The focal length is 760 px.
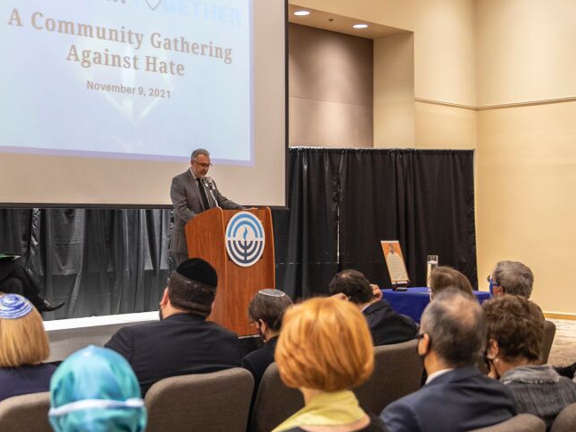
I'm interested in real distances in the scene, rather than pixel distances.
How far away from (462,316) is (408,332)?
151 centimetres

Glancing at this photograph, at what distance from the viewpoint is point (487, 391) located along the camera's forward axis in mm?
2001

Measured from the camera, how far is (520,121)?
1042 centimetres

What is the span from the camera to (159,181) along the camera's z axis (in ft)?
20.3

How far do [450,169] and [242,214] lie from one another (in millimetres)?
5441

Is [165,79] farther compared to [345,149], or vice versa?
[345,149]

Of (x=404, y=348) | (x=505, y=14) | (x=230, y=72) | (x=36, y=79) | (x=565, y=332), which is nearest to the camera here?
(x=404, y=348)

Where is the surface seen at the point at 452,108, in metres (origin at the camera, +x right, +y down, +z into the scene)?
(2.23, -1.47, 10.48)

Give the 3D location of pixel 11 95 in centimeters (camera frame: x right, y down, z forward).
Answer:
(-196, -86, 531)

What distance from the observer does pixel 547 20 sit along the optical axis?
10.1 m

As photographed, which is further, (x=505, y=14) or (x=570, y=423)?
(x=505, y=14)

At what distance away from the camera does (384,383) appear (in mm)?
3121

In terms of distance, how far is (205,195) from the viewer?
19.0ft

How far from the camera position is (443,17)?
10373mm

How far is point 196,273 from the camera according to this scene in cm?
291

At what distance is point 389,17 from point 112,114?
504 cm

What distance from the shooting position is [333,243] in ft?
30.2

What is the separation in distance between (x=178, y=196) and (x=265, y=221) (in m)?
0.74

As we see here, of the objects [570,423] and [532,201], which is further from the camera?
[532,201]

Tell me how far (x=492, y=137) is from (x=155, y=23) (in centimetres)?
608

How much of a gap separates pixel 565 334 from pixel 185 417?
713 centimetres

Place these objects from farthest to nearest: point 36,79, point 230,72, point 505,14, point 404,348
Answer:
1. point 505,14
2. point 230,72
3. point 36,79
4. point 404,348

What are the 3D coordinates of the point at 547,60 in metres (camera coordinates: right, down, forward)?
(3.38, -2.02, 10.10)
